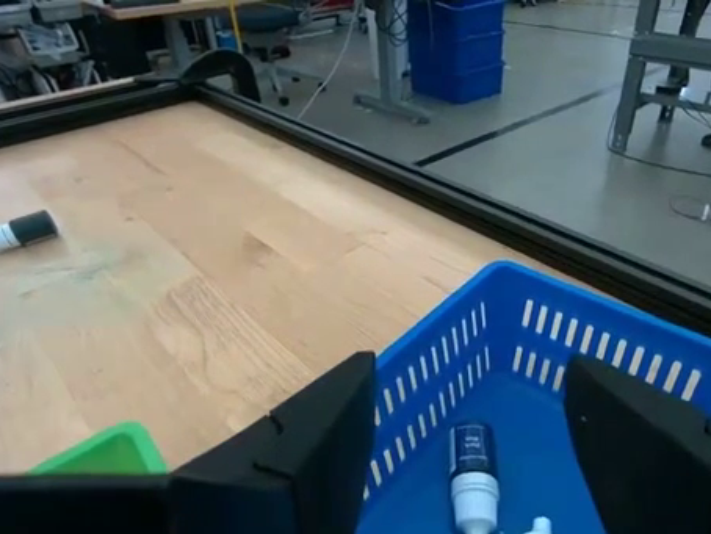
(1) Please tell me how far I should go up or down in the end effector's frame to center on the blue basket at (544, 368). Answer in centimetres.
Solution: The TCP, moving up or down in the gripper's own frame to center on the blue basket at (544, 368), needs to go 6.2 centimetres down.
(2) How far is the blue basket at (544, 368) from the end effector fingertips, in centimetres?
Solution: From the end effector fingertips to the blue basket at (544, 368) it is 13.3 centimetres.
